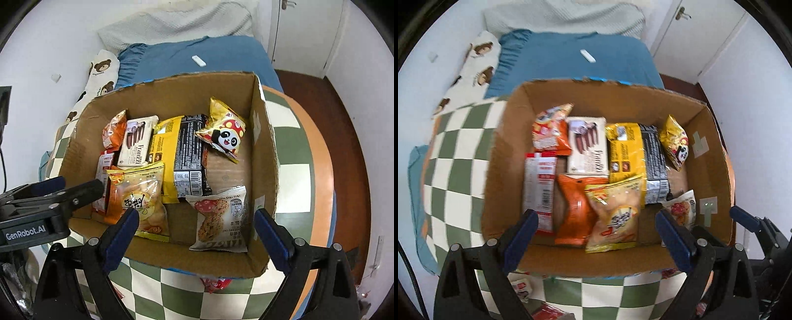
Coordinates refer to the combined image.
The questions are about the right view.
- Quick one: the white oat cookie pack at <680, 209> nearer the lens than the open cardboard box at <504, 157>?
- No.
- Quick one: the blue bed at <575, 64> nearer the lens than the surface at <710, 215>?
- No.
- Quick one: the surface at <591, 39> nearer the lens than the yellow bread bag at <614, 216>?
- No.
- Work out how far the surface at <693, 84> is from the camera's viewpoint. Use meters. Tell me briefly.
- The distance from the camera to the surface at <693, 84> is 1.610 m.
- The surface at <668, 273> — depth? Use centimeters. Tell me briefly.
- Looking through the camera, the surface at <668, 273> is about 21.4 cm away.
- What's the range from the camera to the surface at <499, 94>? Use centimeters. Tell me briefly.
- The distance from the camera to the surface at <499, 94> is 68.6 cm.
